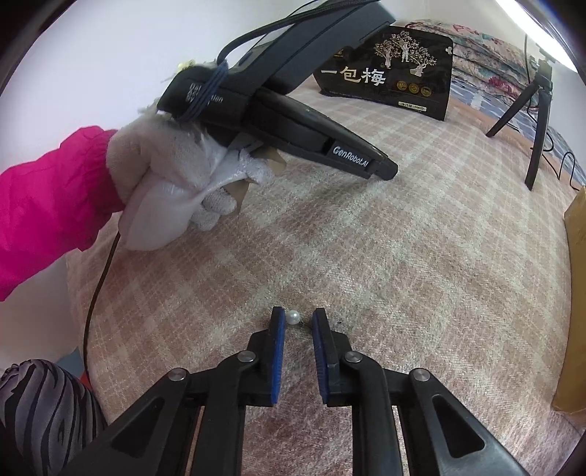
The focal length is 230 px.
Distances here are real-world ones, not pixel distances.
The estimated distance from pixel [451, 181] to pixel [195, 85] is 21.7cm.
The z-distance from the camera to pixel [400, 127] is 23.3cm.
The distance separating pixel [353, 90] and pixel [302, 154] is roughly 32.3cm.
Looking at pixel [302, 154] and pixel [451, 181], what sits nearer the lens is pixel [302, 154].
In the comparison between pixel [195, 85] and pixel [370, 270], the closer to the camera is pixel [195, 85].
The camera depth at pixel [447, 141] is 21.1cm.
